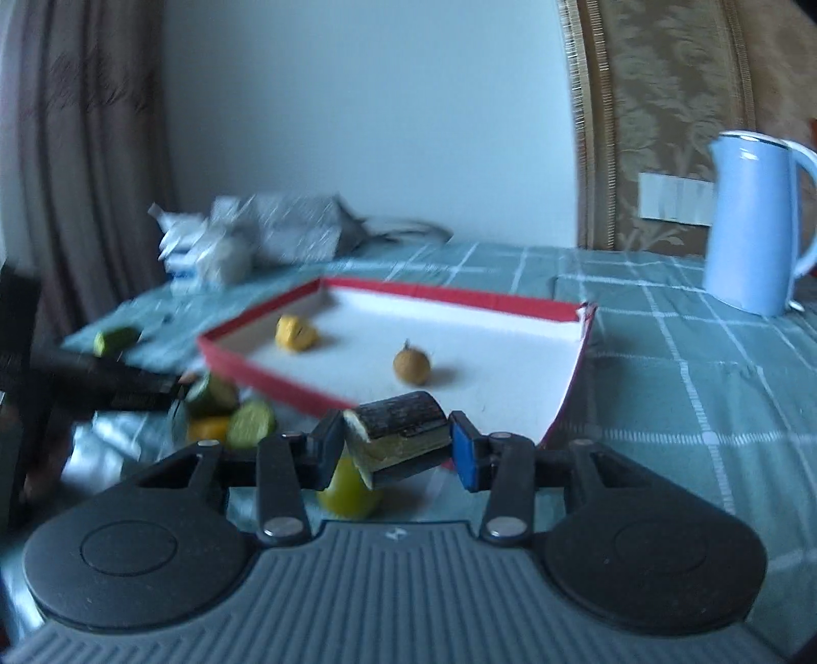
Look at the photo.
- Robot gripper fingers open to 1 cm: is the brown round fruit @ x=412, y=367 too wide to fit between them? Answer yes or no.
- yes
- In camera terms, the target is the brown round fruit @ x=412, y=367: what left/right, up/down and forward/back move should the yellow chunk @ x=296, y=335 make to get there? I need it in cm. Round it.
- right by 10 cm, down by 2 cm, back by 6 cm
